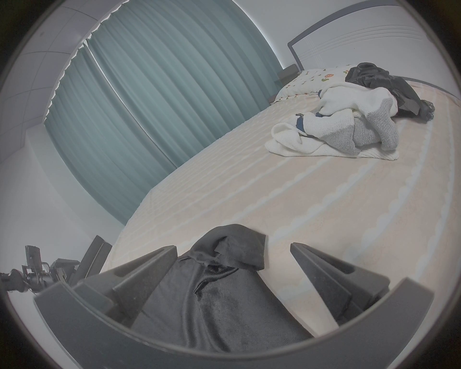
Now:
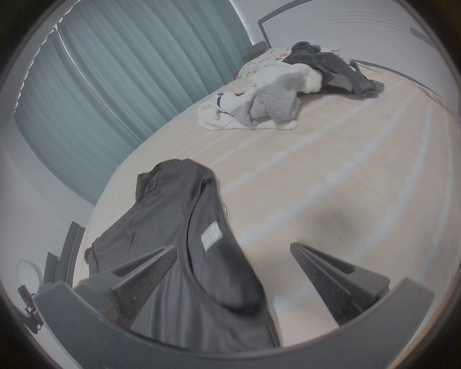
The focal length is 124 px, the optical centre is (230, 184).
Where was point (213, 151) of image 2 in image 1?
[314, 184]
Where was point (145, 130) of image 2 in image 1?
[181, 156]
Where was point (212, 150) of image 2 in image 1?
[310, 182]
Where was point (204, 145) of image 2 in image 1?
[291, 176]
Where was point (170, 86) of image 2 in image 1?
[207, 112]
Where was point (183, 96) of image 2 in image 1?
[220, 122]
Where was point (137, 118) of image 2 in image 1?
[174, 142]
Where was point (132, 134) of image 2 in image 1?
[168, 158]
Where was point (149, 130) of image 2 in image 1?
[186, 156]
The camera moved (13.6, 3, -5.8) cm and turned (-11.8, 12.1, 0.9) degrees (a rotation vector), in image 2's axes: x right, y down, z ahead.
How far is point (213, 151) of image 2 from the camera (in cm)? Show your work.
Same point in image 1: (314, 184)
Lens distortion: too large to triangulate
Depth ≈ 26.5 cm
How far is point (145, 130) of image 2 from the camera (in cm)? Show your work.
Same point in image 1: (181, 156)
Lens distortion: too large to triangulate
Depth ≈ 122.5 cm
